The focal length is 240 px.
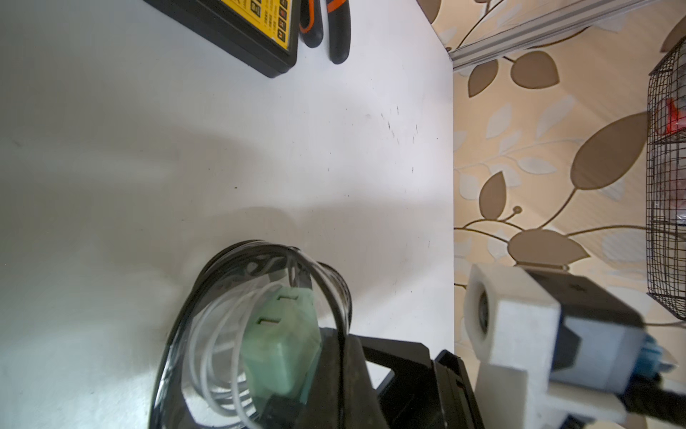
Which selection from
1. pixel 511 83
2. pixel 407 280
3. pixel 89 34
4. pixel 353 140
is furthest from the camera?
pixel 511 83

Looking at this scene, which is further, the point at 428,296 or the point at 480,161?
the point at 480,161

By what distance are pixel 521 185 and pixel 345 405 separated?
63.9 cm

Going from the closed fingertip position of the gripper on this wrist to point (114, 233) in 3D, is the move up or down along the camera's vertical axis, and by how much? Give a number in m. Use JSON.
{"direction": "up", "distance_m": 0.042}

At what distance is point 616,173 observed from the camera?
452 mm

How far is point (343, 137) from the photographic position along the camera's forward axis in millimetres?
245

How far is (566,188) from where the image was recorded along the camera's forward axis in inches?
19.58

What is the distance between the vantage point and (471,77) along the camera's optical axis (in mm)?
601

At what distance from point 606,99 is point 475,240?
350 millimetres

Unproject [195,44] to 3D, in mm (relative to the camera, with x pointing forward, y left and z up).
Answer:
(138, 85, 92)

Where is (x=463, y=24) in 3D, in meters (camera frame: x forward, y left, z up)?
(0.498, -0.252, 0.369)

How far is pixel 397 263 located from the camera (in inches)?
13.43

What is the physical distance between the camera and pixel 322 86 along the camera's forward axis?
0.220m

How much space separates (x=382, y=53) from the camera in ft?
1.006

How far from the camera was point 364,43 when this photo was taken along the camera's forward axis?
0.274 meters

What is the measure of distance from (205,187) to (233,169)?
0.83 inches

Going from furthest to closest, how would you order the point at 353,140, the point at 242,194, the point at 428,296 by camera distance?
1. the point at 428,296
2. the point at 353,140
3. the point at 242,194

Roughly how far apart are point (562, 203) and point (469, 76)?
350 millimetres

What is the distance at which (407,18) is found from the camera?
0.364 m

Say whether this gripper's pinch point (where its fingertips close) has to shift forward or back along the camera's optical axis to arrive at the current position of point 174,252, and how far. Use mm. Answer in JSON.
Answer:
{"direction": "forward", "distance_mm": 35}

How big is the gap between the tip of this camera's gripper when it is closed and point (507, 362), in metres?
0.071

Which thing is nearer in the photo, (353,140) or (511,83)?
(353,140)

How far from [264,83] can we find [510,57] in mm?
632

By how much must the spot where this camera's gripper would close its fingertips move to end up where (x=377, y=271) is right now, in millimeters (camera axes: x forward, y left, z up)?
(202, -44, -17)

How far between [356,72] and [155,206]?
22.8cm

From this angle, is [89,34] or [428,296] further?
[428,296]

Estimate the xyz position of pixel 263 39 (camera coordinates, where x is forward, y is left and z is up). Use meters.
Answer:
(0.146, 0.048, 0.100)
